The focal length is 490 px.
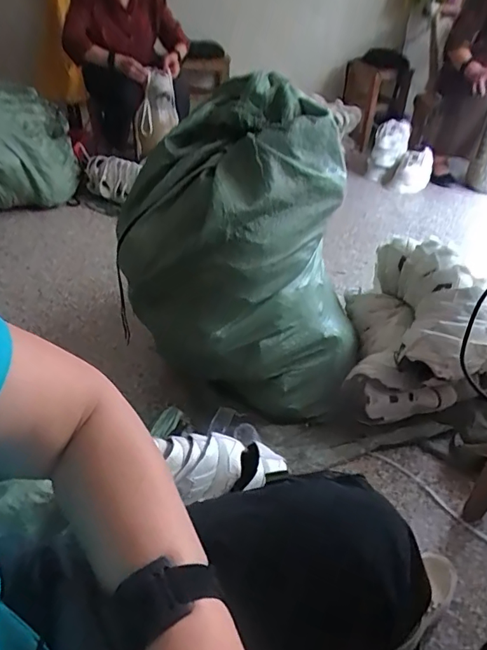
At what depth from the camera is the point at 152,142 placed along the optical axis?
2.044m

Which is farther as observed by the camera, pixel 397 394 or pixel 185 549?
pixel 397 394

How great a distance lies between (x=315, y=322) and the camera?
3.292 feet

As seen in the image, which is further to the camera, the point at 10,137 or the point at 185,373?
the point at 10,137

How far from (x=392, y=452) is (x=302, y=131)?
0.675 metres

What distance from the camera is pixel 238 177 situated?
0.891m

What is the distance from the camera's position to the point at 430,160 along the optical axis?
252.3cm

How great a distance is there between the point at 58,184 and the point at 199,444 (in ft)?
4.688

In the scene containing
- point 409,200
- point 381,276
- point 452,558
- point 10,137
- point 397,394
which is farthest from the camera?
point 409,200

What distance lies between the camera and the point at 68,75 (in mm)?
2358

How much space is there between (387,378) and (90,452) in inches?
31.68

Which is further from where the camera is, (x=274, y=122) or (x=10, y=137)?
(x=10, y=137)

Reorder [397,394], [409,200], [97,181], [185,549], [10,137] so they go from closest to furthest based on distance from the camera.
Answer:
[185,549]
[397,394]
[10,137]
[97,181]
[409,200]

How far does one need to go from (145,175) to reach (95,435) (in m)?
0.836

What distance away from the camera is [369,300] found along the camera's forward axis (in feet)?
3.762

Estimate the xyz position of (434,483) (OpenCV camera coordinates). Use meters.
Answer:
(0.380, 0.314, 0.968)

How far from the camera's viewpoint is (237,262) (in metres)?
0.864

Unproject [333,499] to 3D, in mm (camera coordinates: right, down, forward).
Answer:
(73, 142, 398)

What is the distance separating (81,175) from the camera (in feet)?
6.892

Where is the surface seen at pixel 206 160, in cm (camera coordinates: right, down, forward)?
(-6.8, -30.8, 91.2)

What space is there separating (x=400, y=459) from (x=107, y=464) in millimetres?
821

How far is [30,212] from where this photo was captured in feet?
6.077

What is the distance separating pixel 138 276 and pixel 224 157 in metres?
0.281
